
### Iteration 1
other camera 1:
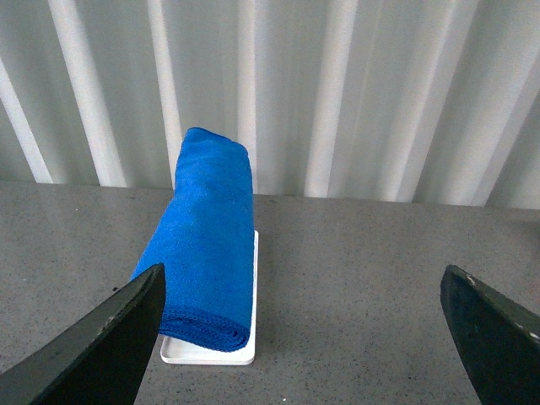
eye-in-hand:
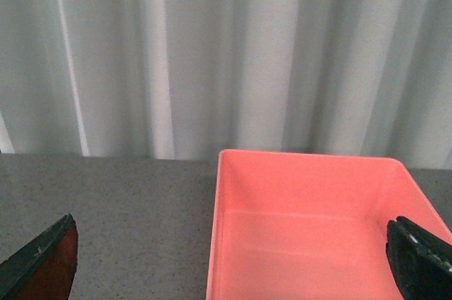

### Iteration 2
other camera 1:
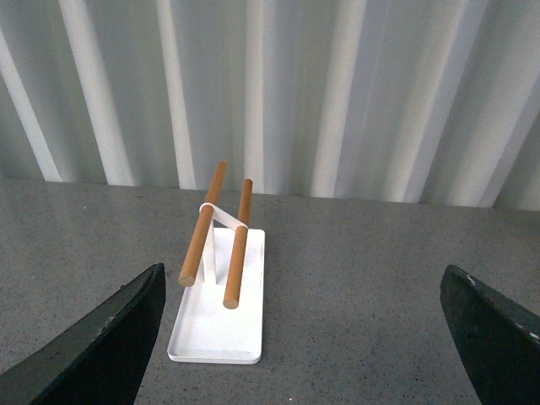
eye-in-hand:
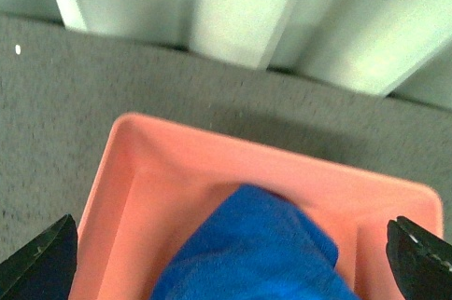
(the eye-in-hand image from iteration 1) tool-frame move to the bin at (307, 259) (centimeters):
13.6 to the right, 30.0 down, 26.3 forward
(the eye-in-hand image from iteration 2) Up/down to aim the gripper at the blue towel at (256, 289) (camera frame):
down
